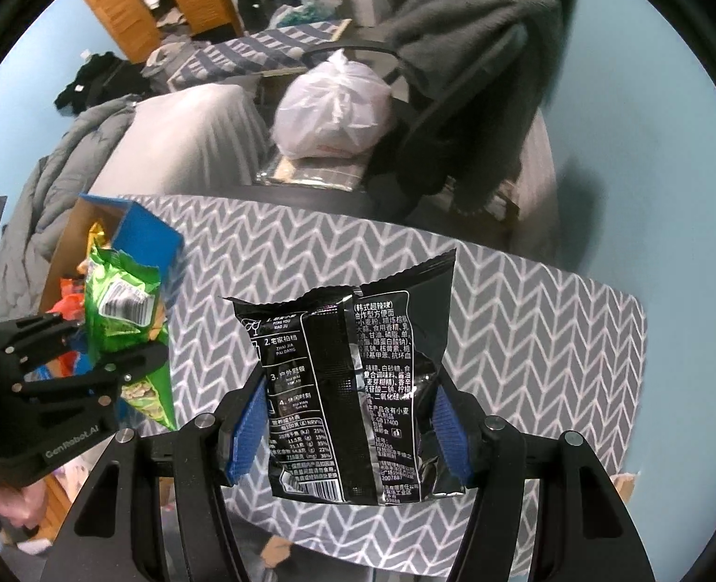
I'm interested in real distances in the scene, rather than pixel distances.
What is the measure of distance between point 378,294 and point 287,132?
1.949 ft

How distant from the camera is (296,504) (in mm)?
230

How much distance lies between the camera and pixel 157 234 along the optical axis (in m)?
0.314

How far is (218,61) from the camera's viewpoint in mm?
1145

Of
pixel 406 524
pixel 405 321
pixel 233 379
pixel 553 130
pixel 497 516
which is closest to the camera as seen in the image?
pixel 497 516

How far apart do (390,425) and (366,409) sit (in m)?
0.010

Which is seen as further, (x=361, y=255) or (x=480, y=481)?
(x=361, y=255)

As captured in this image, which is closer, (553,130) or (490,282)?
(490,282)

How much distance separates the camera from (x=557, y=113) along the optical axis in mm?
552

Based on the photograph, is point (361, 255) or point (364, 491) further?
point (361, 255)

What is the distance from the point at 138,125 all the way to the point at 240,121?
1.950ft

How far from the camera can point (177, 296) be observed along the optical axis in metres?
0.318

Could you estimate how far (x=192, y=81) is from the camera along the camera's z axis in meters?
1.170

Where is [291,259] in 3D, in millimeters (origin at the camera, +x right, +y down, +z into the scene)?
(-71, -34, 305)

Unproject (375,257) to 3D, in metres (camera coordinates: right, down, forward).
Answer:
(0.018, -0.033, 0.292)

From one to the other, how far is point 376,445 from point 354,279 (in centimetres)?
20.7

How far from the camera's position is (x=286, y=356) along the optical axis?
0.097 m

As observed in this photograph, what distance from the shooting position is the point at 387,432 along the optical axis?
9.3 cm

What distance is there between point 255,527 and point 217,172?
1126 mm

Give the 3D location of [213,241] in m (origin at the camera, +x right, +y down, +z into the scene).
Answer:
(-0.183, -0.064, 0.331)

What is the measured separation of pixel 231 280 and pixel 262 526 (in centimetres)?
28.5

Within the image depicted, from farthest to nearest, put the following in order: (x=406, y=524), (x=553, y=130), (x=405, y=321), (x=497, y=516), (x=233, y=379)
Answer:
(x=553, y=130), (x=233, y=379), (x=406, y=524), (x=405, y=321), (x=497, y=516)

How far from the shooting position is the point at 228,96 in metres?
0.900
